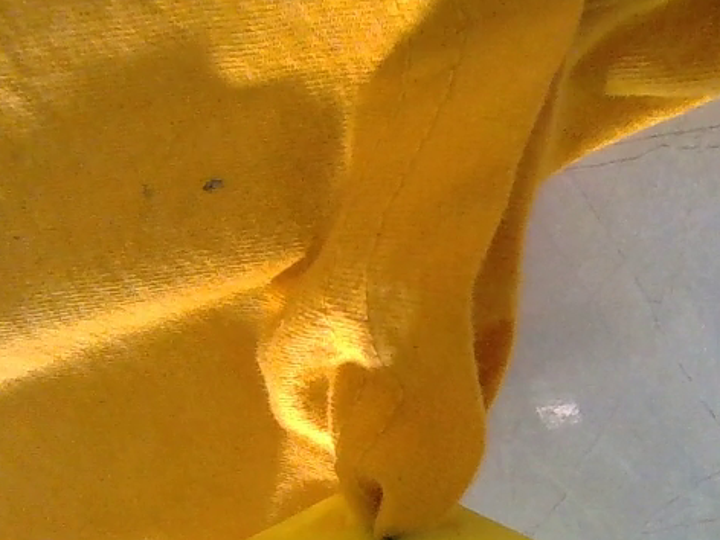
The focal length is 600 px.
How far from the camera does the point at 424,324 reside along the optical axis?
0.270ft

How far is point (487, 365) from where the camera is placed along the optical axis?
96 mm

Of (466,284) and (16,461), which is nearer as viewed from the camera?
(466,284)

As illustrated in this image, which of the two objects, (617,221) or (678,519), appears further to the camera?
(678,519)

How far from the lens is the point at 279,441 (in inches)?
4.17

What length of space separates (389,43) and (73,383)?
7.7 cm

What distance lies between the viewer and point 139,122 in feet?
0.297

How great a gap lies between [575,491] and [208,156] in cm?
9.2

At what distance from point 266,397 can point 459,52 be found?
0.064 metres

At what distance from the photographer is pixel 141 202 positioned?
93 mm

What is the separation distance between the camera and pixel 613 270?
3.89 inches

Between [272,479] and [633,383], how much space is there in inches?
2.68

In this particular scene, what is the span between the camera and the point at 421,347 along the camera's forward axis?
0.082 metres

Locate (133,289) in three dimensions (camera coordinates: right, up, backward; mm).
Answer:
(-36, -3, -96)

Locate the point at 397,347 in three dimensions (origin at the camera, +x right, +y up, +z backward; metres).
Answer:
(0.005, -0.011, -0.083)

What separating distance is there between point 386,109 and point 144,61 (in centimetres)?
3.5

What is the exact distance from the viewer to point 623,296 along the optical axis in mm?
100

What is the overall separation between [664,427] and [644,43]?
0.069m

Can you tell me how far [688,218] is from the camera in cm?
9.6

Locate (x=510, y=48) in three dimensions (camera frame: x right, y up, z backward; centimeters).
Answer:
(2.0, 2.9, -8.0)

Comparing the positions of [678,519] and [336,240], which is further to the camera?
[678,519]
